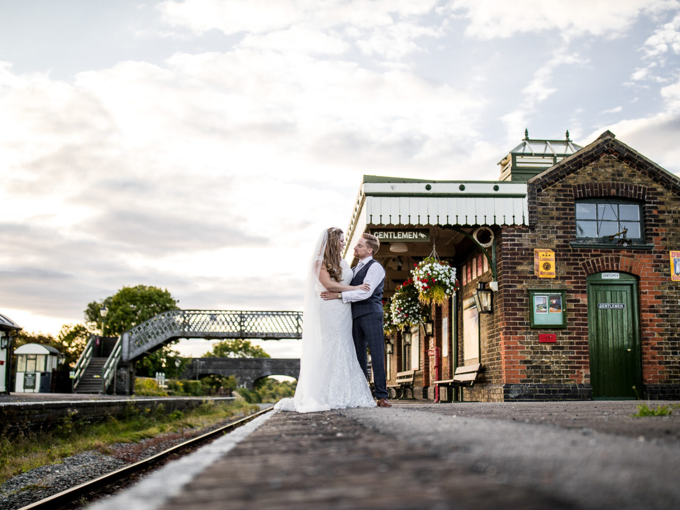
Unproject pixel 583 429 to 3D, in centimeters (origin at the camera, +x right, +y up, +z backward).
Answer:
(112, -80, -306)

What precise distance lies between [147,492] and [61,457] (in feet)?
34.6

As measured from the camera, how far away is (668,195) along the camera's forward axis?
13.1 meters

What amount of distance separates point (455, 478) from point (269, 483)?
0.47m

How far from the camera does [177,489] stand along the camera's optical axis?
1.63 meters

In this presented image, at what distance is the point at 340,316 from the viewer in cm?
723

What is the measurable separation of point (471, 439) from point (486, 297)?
10.5m

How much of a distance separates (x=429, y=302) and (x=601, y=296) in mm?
3330

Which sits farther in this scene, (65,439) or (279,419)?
(65,439)

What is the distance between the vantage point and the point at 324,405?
21.3 ft

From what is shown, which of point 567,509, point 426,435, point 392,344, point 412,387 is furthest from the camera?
point 392,344

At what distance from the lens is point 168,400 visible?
23.5m

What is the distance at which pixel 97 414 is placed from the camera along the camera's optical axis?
51.5ft

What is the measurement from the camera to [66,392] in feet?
122

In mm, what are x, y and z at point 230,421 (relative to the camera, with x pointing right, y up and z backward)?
(-3676, -5565, -22297)

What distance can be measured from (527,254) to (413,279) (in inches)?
92.9

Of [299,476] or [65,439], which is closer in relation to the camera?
[299,476]

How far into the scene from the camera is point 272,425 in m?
4.18

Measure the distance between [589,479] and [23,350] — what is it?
47.7 m

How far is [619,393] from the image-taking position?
490 inches

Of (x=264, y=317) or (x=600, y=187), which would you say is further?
(x=264, y=317)

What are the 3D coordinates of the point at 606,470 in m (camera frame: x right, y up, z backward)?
(0.68, -0.55, -1.68)

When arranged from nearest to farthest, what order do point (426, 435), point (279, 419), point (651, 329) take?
point (426, 435)
point (279, 419)
point (651, 329)
